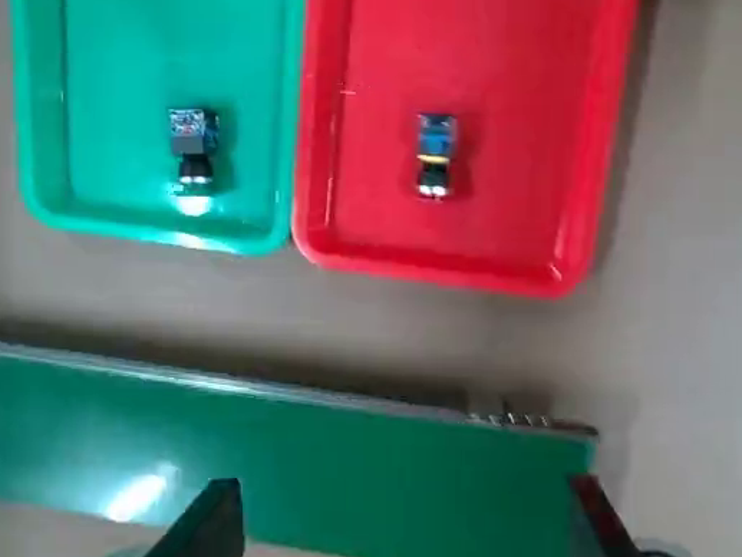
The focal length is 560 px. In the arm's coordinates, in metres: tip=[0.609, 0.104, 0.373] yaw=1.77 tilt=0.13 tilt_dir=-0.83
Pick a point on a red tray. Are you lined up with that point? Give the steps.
Red tray: at (492, 32)
Spot straight below the gripper: (472, 278)
Offset right in the image ≈ 0.015 m
Offset up in the image ≈ 0.208 m
Image right, in the arm's axes = (cos(yaw), sin(yaw)) = (cos(1.77), sin(1.77)) = (-0.198, 0.980)
Image up, in the arm's axes = (-sin(yaw), cos(yaw)) = (-0.980, -0.198)
Move = offset right × image right + offset up × image up = 0.015 × (-0.198, 0.980) + 0.208 × (-0.980, -0.198) = (-0.207, -0.026) m
Goal = tip + move = (0.609, 0.104) + (-0.207, -0.026) = (0.402, 0.078) m
Length of the move = √((-0.207)² + (-0.026)²) = 0.209 m
Lined up (within 0.02 m)? 0.209 ≥ 0.02, so no
